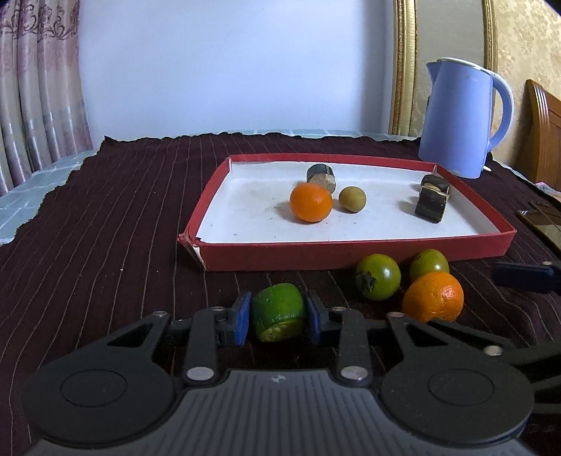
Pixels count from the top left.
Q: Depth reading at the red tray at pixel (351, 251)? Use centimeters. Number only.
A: 19
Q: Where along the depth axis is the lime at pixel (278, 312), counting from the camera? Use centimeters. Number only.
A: 13
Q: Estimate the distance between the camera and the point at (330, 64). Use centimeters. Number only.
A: 74
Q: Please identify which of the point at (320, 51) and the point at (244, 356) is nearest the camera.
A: point at (244, 356)
